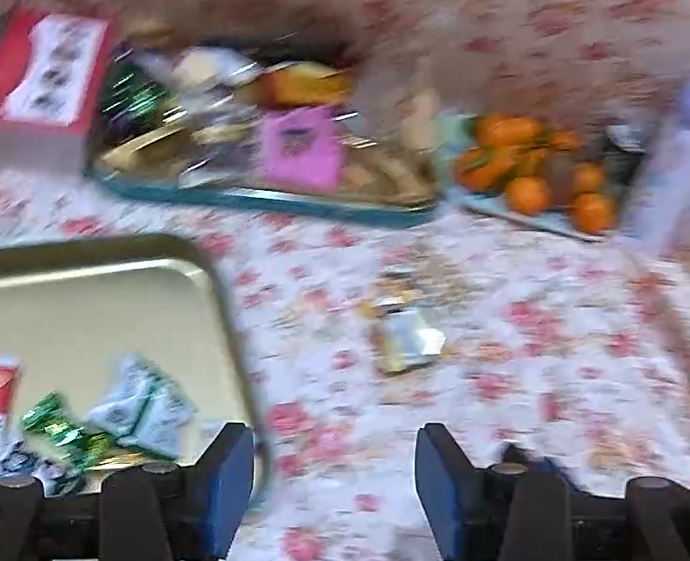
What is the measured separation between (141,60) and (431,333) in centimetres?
34.0

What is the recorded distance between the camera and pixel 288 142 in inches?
21.12

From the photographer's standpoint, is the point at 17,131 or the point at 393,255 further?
the point at 393,255

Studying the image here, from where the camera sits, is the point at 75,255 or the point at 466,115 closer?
the point at 75,255

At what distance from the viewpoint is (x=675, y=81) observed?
58.5 centimetres

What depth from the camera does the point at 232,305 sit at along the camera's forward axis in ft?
1.466

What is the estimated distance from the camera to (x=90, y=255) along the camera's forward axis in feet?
1.497

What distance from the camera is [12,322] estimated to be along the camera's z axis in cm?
42.3

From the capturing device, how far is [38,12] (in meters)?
0.507

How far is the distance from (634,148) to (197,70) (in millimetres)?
445

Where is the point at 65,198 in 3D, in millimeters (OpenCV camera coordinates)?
(-229, -68, 498)

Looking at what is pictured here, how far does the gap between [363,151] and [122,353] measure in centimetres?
26.8

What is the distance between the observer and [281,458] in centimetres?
42.6

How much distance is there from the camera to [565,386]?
0.524 metres

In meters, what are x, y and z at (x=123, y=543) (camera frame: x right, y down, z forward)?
(-0.028, 0.033, 0.075)

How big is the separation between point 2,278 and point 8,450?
0.442ft

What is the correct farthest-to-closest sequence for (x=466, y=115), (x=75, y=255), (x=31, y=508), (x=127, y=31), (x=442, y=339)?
(x=466, y=115) → (x=127, y=31) → (x=442, y=339) → (x=75, y=255) → (x=31, y=508)

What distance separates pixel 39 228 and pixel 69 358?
11.5 centimetres

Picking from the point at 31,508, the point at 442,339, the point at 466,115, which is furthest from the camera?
the point at 466,115

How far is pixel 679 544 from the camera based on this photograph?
0.072 m

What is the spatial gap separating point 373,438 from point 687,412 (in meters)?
0.312

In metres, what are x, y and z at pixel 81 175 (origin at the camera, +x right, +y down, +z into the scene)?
(-0.218, -0.087, 0.505)
